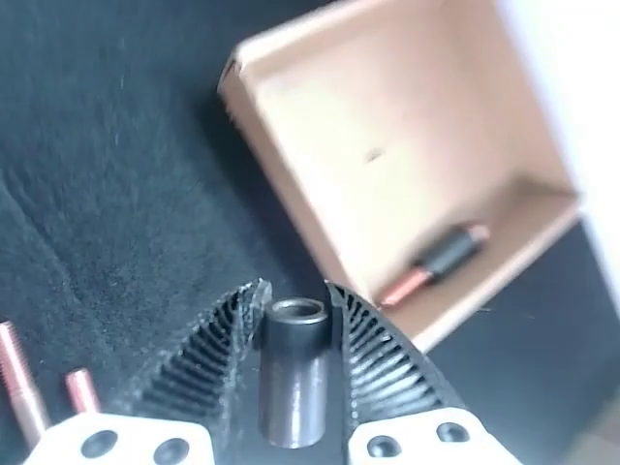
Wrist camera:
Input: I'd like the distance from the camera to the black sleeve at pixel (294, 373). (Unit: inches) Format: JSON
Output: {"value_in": 4.6}
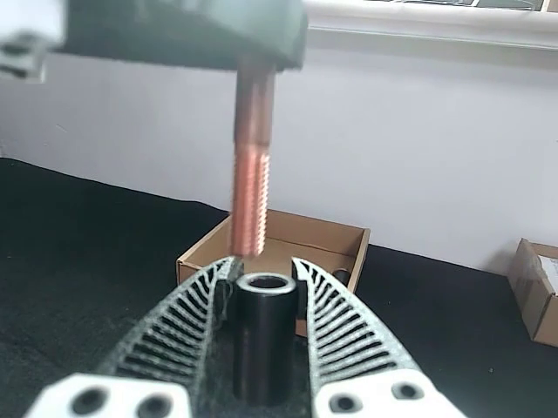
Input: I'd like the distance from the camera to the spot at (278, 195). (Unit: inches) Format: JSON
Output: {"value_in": 21.1}
